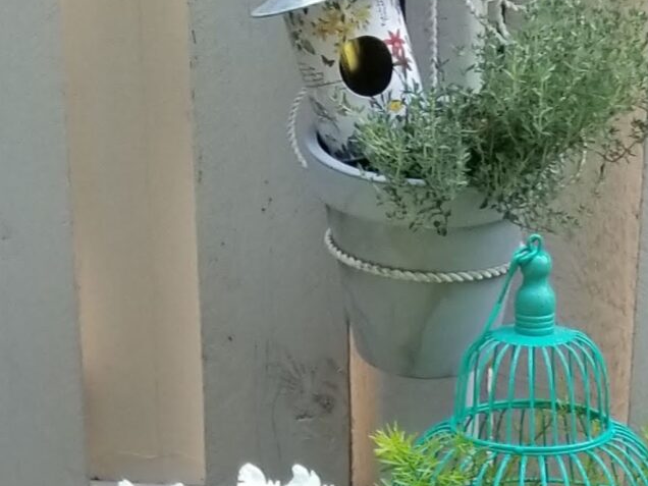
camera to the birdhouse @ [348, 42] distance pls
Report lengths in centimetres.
181.3
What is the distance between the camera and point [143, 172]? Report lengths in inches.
84.9
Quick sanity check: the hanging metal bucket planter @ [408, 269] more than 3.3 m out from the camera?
No.
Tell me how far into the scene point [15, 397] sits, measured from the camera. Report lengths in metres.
2.175
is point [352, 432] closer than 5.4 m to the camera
Yes.
